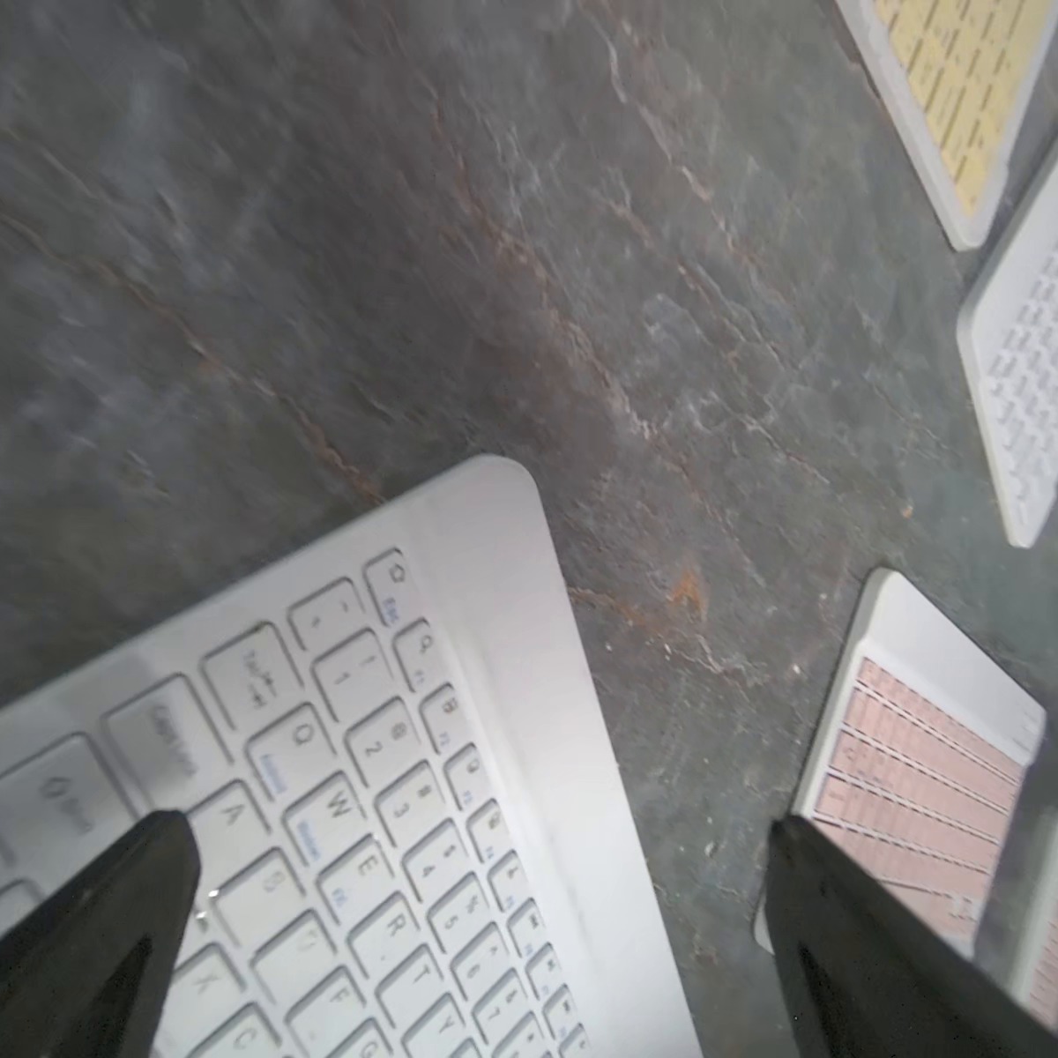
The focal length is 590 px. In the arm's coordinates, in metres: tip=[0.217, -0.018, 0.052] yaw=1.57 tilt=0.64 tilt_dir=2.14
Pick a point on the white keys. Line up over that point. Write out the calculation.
White keys: pixel (380, 743)
Spot straight below the gripper: (372, 735)
Gap right in the image ≈ 0.002 m
Gap up in the image ≈ -0.003 m
Image right, in the arm's axes = (cos(yaw), sin(yaw)) = (cos(1.57), sin(1.57)) = (0.001, 1.000)
Image up, in the arm's axes = (-sin(yaw), cos(yaw)) = (-1.000, 0.001)
Move = gap right · image right + gap up · image up = 0.002 · (0.001, 1.000) + (-0.003) · (-1.000, 0.001) = (0.003, 0.002) m
Target = tip + move = (0.217, -0.018) + (0.003, 0.002) = (0.220, -0.016) m
Length of the move = √(0.003² + 0.002²) = 0.004 m
Lined up before the move (within 0.02 m)? 0.004 < 0.02, so yes
